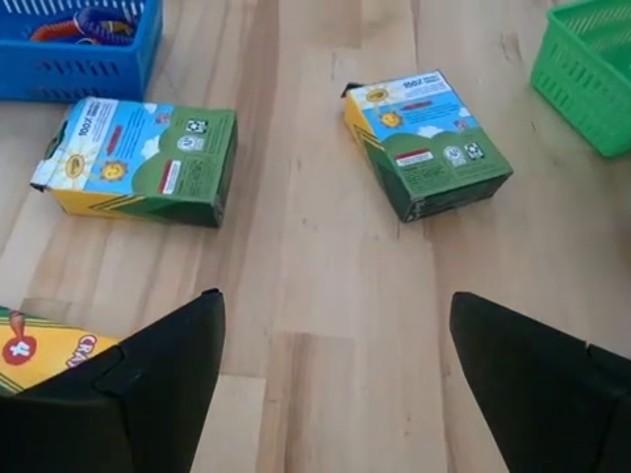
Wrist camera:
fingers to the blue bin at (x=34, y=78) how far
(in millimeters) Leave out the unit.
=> 279
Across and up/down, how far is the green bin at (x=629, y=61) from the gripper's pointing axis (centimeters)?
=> 27.2 to the right and 7.7 up
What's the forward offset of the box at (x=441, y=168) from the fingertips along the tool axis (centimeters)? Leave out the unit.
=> 16.3
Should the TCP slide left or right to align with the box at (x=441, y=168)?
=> right
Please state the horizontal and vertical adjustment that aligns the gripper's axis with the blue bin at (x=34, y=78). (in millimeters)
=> 187 to the left and 61 up
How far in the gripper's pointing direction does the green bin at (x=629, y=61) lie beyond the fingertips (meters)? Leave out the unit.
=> 0.301
